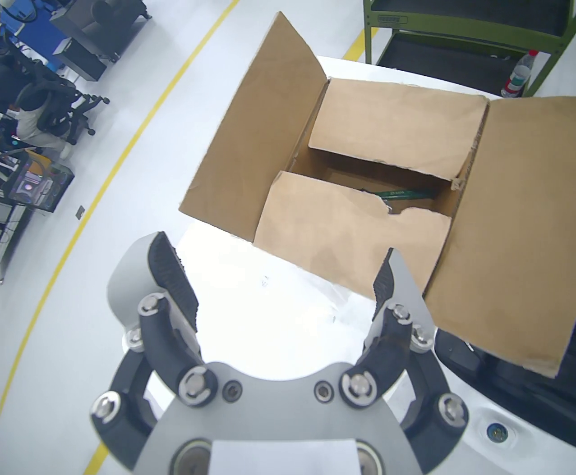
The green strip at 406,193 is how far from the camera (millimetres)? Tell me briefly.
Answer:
The camera is 415 millimeters from the green strip at 406,193.
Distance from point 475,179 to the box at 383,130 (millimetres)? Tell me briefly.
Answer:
Close to 140 millimeters.
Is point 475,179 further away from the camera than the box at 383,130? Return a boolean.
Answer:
False
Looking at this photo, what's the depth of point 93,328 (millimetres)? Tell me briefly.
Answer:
Roughly 1463 millimeters from the viewpoint.
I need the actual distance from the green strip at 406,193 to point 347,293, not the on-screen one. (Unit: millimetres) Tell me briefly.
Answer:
About 224 millimeters.
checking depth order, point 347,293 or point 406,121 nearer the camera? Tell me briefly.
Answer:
That's point 406,121.
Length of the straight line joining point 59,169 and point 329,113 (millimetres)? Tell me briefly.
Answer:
My estimate is 3004 millimeters.
